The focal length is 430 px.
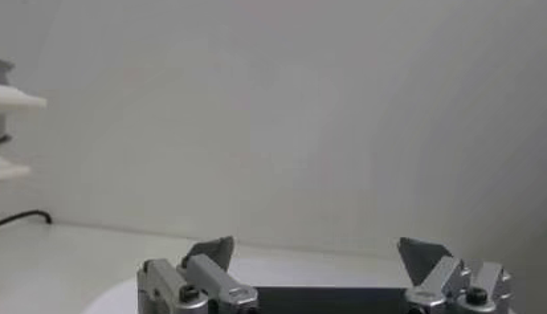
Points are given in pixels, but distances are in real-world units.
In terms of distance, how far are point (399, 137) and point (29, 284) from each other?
498 millimetres

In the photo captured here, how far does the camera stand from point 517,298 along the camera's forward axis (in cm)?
66.4

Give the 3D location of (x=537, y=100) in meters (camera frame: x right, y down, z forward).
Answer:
(0.393, -0.085, 0.619)

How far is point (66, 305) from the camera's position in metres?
0.43

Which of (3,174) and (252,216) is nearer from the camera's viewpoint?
(3,174)

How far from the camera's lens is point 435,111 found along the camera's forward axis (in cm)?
62.8

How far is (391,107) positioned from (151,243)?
0.40 m

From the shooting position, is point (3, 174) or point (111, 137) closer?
point (3, 174)

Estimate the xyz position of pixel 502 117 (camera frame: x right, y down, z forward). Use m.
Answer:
(0.342, -0.059, 0.624)

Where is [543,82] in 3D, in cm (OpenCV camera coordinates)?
(40.1, -11.0, 61.5)

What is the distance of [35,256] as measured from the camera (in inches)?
21.41

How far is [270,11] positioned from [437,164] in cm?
33.5

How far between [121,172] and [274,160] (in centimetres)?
23.1

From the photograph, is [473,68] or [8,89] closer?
[8,89]

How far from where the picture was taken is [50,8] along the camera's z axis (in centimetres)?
64.1

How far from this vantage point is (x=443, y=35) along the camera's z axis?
0.61m

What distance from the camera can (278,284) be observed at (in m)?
0.52

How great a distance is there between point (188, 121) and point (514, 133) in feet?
1.60

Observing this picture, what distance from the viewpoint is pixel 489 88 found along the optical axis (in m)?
0.62

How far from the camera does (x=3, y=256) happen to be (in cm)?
53.5

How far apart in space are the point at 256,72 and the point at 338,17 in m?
0.14
